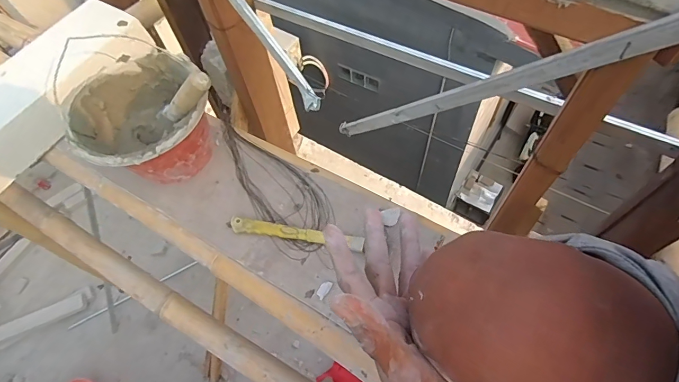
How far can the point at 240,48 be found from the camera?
1.019 m

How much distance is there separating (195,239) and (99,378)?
195.7 cm

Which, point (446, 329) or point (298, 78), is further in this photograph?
point (298, 78)

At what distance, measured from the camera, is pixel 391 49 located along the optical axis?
828mm

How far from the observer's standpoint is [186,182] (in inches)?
28.88

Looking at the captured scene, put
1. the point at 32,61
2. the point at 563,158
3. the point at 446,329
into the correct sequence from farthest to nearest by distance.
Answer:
the point at 32,61
the point at 563,158
the point at 446,329

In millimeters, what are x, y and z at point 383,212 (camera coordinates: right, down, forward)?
(79, 38, 664)

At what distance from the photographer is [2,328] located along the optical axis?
208.5cm

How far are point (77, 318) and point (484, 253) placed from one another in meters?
2.637

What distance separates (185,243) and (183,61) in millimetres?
333

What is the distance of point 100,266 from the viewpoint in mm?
828

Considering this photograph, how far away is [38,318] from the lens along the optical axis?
218.1 cm

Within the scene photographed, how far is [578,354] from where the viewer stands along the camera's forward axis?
0.558 ft

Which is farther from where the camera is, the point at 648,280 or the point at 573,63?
the point at 573,63

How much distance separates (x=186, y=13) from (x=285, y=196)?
686 millimetres

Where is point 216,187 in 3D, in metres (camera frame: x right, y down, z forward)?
(-0.242, -0.008, 0.733)

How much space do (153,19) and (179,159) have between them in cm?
88.3

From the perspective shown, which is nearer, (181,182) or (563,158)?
(563,158)

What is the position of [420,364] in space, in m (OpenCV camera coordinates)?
(0.047, 0.101, 0.217)

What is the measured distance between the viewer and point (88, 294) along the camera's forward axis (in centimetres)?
222.0

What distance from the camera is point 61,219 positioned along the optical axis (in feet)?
2.943

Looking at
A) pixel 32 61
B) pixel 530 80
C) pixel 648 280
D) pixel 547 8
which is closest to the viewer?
pixel 648 280

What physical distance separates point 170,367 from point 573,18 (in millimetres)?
2355
